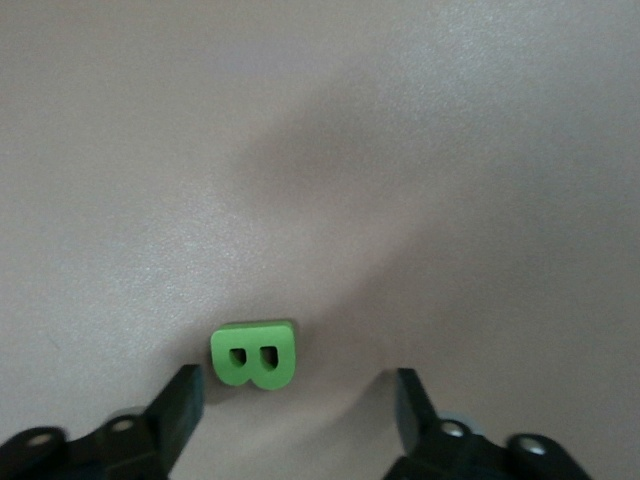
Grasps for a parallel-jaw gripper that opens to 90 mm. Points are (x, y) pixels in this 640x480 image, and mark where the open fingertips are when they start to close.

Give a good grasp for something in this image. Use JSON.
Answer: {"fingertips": [[189, 355], [324, 350]]}

